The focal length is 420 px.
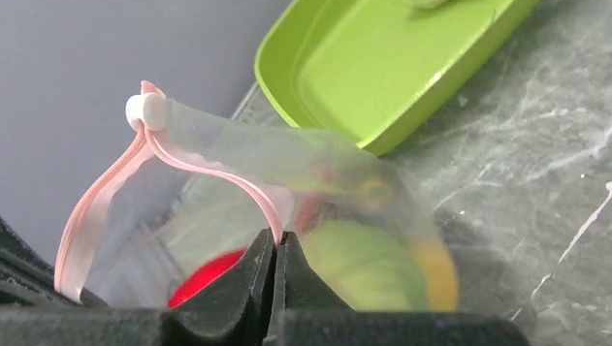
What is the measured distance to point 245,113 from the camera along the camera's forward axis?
28.29 inches

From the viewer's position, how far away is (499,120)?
0.473m

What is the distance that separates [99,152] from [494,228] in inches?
22.97

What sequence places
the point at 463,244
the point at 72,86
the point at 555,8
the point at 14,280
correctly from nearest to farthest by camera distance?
the point at 14,280 → the point at 463,244 → the point at 555,8 → the point at 72,86

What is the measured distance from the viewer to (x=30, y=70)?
0.557m

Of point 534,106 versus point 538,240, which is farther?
point 534,106

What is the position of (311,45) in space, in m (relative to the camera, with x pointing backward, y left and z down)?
(-0.659, -0.008, -0.198)

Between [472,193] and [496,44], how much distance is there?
170 millimetres

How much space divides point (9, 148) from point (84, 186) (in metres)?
0.126

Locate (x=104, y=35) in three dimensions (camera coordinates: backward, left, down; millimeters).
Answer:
(-594, 288, -196)

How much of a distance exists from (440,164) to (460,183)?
34 millimetres

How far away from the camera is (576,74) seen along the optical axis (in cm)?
44.5

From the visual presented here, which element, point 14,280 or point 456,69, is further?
point 456,69

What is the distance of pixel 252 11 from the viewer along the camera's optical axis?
0.714 meters

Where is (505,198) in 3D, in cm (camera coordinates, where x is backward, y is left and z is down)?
(-44.0, -20.7, 2.6)

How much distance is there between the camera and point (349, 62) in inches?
24.46

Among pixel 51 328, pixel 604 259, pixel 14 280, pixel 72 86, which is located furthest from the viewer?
pixel 72 86

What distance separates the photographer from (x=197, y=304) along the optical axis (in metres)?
0.081

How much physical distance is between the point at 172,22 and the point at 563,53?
52.6 cm

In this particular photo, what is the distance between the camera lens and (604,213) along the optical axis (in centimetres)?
38.8

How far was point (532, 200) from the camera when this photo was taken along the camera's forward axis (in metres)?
0.425

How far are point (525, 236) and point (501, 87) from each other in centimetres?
17.3

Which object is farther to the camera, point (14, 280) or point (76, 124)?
point (76, 124)
